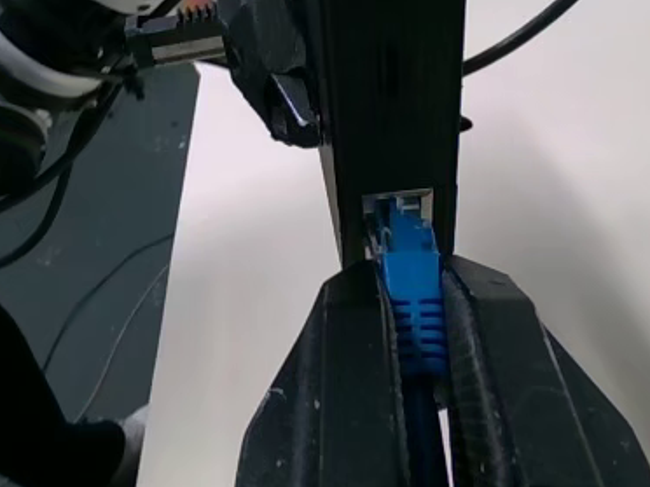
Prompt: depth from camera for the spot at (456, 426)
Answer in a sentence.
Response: From the viewpoint of this photo, the spot at (456, 426) is 7.2 centimetres away.

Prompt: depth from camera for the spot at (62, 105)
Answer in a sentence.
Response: From the viewpoint of this photo, the spot at (62, 105) is 29.3 centimetres away.

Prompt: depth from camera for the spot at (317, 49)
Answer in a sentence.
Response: From the viewpoint of this photo, the spot at (317, 49) is 10.3 centimetres away.

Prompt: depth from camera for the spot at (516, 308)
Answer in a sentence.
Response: From the viewpoint of this photo, the spot at (516, 308) is 7.6 centimetres away.

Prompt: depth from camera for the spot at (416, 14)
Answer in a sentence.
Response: From the viewpoint of this photo, the spot at (416, 14) is 9.4 centimetres away.

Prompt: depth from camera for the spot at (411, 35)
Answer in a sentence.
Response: From the viewpoint of this photo, the spot at (411, 35) is 9.6 centimetres away.

